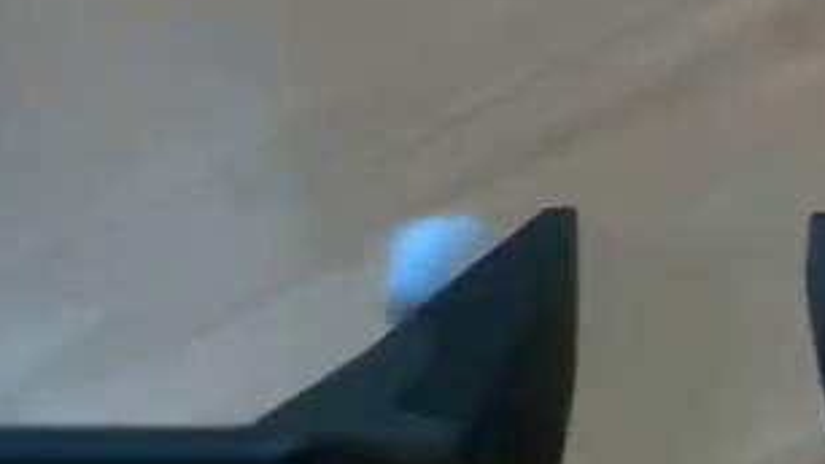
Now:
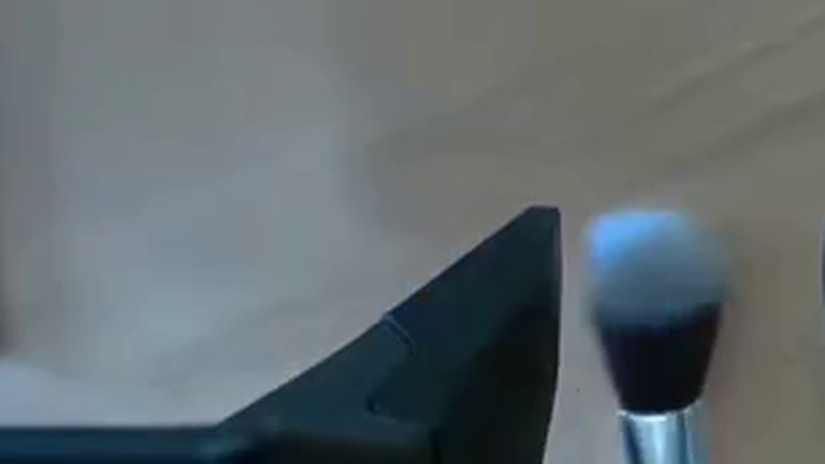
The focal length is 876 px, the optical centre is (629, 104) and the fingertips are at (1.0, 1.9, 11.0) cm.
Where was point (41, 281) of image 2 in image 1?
out of view
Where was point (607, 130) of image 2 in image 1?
[411, 153]
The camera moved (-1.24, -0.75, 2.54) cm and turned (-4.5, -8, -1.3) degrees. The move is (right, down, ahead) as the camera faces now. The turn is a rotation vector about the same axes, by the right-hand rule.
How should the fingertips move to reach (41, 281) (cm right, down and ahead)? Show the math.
Match in image 1: out of view, so can't triangulate
Depth ≈ 12.6 cm
Right of the camera ≈ -8.6 cm
Down from the camera ≈ 2.6 cm
Offset = (right, down, depth) - fingertips = (-8.6, 2.6, 12.6) - (1.0, 1.9, 11.0) = (-9.6, 0.7, 1.6) cm
Would closing now pinch that exact spot? no
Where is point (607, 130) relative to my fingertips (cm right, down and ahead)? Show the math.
Match in image 1: (411, 153)
Lens distortion: small
Without the rotation = (411, 153) rotated by (4.5, 8, 1.3) degrees = (537, 80)
Shift in x = 537 - 607 = -70 px
Pixels from centre = 537 - 629 = -92 px
Depth = (focal length · move right - pixels from centre · move ahead) / shift = (876 · (-1.24) - (-92) · 2.54) / (-70) = (-1086.24 - (-233.68)) / (-70) = -852.56 / (-70) = 12.2 cm
Right of the camera = (x - centre x) · depth / focal length = (607 - 629) · 12.2 / 876 = -0.3 cm
Down from the camera = (y - centre y) · depth / focal length = (130 - 104) · 12.2 / 876 = 0.4 cm
Offset = (right, down, depth) - fingertips = (-0.3, 0.4, 12.2) - (1.0, 1.9, 11.0) = (-1.3, -1.5, 1.2) cm
Would closing now pinch that exact spot? no
